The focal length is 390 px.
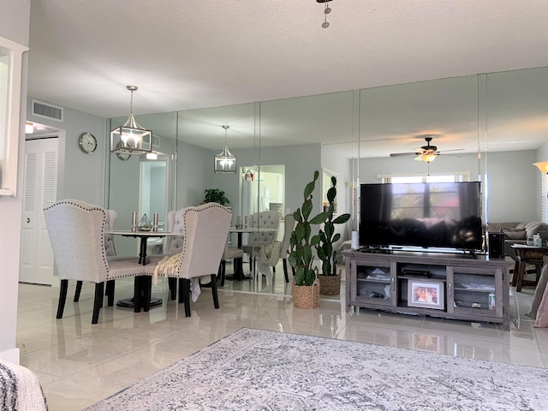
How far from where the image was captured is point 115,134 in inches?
162

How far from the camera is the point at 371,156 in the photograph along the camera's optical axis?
175 inches

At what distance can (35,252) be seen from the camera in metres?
5.53

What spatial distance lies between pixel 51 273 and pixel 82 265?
248 cm

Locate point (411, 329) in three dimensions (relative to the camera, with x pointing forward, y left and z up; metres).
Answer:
(3.33, -1.19, -1.07)

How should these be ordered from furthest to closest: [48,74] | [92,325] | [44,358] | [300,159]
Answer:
[300,159] > [48,74] > [92,325] > [44,358]

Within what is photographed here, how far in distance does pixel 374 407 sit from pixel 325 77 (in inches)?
123

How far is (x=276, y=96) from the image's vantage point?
15.4 ft

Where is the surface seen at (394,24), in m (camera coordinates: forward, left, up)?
(2.83, -0.88, 1.33)

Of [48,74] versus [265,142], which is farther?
[265,142]

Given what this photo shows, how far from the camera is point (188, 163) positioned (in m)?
5.46

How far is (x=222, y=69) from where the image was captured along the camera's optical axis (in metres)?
3.79

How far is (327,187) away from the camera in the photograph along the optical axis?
4.64 meters

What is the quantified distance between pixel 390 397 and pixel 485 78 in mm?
3339

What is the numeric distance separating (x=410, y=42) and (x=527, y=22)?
803 millimetres

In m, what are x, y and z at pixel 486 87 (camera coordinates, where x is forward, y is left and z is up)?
(3.90, -2.15, 1.19)

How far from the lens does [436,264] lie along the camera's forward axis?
3.53m

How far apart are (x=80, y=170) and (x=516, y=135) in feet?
18.2

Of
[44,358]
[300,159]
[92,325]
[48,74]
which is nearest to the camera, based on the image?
[44,358]

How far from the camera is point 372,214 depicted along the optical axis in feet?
13.4

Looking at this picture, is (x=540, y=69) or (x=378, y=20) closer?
(x=378, y=20)

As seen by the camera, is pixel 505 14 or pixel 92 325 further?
pixel 92 325

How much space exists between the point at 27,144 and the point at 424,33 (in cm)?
544
